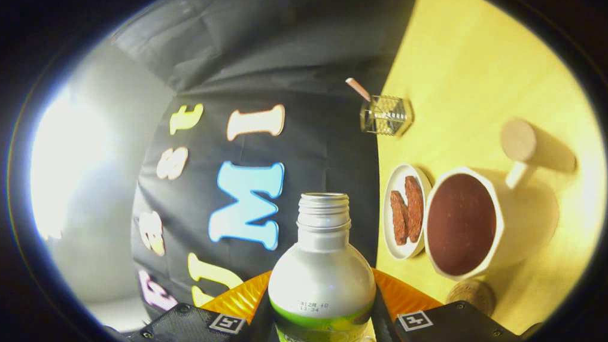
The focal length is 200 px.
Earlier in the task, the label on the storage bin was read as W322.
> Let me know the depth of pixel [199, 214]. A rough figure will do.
67cm
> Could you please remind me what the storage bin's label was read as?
The storage bin's label was read as W322.
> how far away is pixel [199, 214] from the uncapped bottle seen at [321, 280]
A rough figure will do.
73cm
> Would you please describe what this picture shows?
A gripper holds a white and green bottle with no cap in front of a black cloth with colourful letters and numbers, beside a yellowish surface with a white dish of reddish-brown sausage-like items, a white container with a dark reddish top, and a small metal mesh holder.
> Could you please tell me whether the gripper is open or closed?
Closed around a bottle
